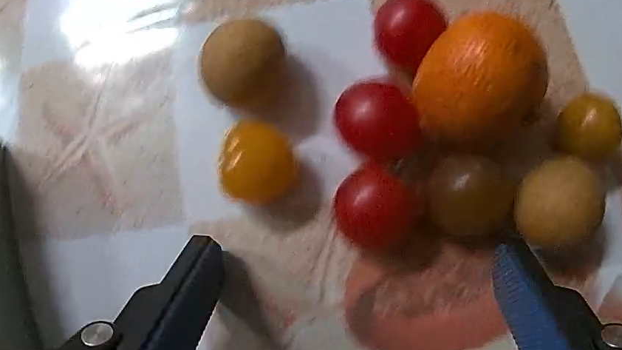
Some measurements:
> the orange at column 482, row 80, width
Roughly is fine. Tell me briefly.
Close to 36 mm.
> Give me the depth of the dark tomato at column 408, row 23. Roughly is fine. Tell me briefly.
Around 121 mm.
